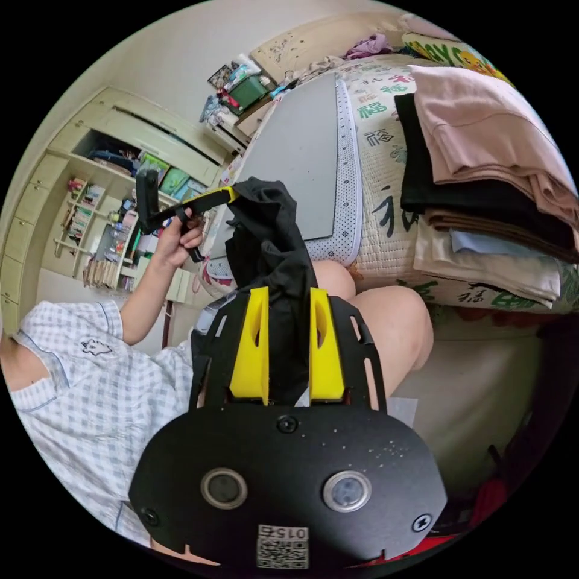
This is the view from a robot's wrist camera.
(1) Estimate the depth separation of the surface at 322,148 relative to the surface at 339,383.
[A] 59 millimetres
[B] 130 millimetres
[C] 626 millimetres
[D] 285 millimetres
Solution: D
(2) Camera distance of the surface at 333,161?
[A] 78 millimetres
[B] 314 millimetres
[C] 631 millimetres
[D] 156 millimetres
Solution: B
(3) depth of the surface at 374,258
[A] 170 millimetres
[B] 386 millimetres
[C] 256 millimetres
Solution: C
(4) i need the depth for the surface at 162,341
[A] 2025 millimetres
[B] 1306 millimetres
Solution: A
(5) How far from the camera would you say the surface at 340,169 is?
[A] 301 millimetres
[B] 478 millimetres
Solution: A
(6) What depth would a depth sensor at the camera report for the surface at 239,353?
[A] 72 millimetres
[B] 144 millimetres
[C] 288 millimetres
Solution: A
(7) What is the true 3D distance from the surface at 162,341 to the surface at 340,169?
[A] 2777 millimetres
[B] 4349 millimetres
Solution: A
